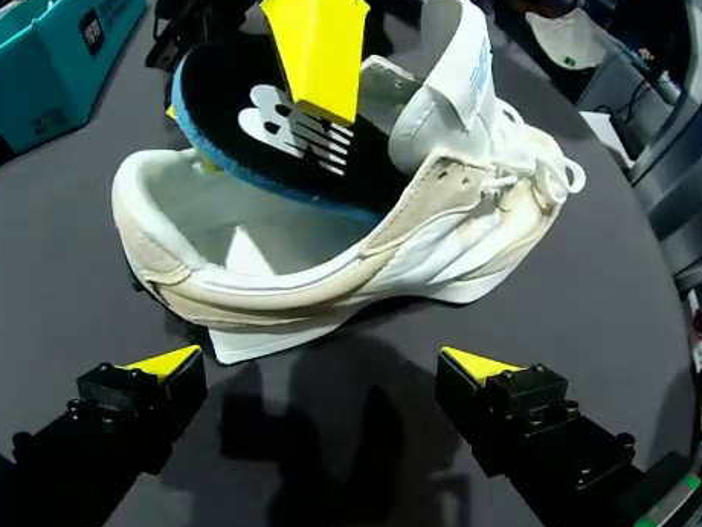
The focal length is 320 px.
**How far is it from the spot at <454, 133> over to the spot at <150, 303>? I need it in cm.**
About 19.9 cm

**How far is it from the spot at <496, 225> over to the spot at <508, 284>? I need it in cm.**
About 7.3 cm

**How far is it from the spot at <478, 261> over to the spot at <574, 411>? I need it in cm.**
About 10.7 cm

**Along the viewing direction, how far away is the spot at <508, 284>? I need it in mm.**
About 212 mm

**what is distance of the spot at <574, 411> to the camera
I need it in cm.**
About 6.5 cm

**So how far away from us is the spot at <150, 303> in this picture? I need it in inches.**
About 7.2 in

